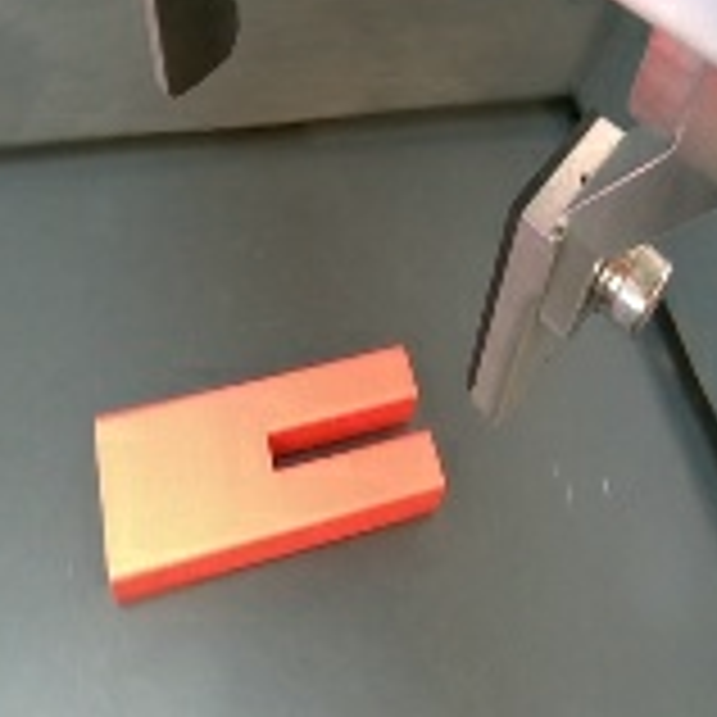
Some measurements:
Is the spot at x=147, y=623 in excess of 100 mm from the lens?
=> yep
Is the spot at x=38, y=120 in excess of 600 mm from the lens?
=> nope
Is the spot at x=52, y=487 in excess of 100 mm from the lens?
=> yep
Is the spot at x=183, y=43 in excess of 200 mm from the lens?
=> nope
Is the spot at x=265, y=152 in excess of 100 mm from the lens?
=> yep
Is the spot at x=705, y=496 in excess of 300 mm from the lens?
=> nope
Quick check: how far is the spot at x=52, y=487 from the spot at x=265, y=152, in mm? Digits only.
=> 131
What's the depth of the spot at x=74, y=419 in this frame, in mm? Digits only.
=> 224
